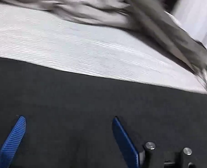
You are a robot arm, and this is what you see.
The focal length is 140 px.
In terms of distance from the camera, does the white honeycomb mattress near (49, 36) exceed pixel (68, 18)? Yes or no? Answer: No.
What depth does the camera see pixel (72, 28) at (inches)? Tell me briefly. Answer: Seen from the camera, pixel (72, 28) lies at a depth of 19.4 in.
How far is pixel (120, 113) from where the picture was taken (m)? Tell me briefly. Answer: The distance from the camera to pixel (120, 113) is 0.273 m.
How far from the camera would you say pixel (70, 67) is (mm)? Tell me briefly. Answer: The camera sees pixel (70, 67) at a depth of 337 mm.
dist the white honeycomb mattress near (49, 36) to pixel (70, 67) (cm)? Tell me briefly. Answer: Straight-line distance, the white honeycomb mattress near (49, 36) to pixel (70, 67): 14.3 cm.
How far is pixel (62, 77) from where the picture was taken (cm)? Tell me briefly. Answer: The estimated depth of pixel (62, 77) from the camera is 27.2 cm.
